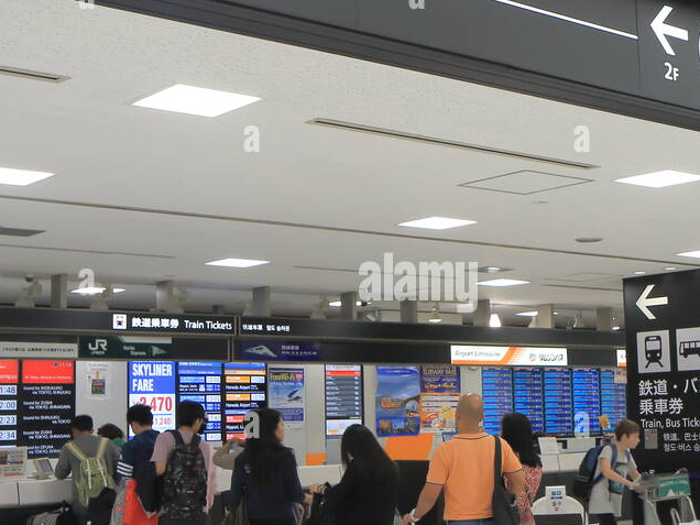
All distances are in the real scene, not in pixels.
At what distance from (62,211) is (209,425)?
5.13 meters

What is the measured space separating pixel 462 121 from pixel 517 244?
452cm

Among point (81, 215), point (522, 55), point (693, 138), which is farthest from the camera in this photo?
point (81, 215)

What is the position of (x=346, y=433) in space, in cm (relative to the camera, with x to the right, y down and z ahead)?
(-2, 104, 663)

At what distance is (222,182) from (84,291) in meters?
5.51

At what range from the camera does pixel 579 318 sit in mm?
16897

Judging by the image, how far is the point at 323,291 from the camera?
13490 mm

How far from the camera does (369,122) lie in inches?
207

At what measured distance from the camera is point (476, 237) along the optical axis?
29.9 ft

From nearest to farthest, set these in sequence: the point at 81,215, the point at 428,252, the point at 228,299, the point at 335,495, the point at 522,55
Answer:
the point at 522,55 → the point at 335,495 → the point at 81,215 → the point at 428,252 → the point at 228,299

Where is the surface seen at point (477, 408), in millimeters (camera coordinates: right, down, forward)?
(684, 787, 5816)

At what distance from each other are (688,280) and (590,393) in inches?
204

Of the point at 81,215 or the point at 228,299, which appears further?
the point at 228,299

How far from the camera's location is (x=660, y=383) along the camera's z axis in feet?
35.7

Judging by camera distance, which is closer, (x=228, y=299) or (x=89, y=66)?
(x=89, y=66)

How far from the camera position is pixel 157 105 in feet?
16.3

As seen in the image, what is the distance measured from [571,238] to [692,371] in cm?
246

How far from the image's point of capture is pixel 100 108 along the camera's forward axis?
5.06 meters

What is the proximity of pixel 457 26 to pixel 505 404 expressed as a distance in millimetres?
11183

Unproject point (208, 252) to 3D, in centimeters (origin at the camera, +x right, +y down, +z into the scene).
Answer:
(-126, -8, 993)

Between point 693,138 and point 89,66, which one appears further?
point 693,138

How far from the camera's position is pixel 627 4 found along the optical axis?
462 cm

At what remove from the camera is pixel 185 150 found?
5895 mm
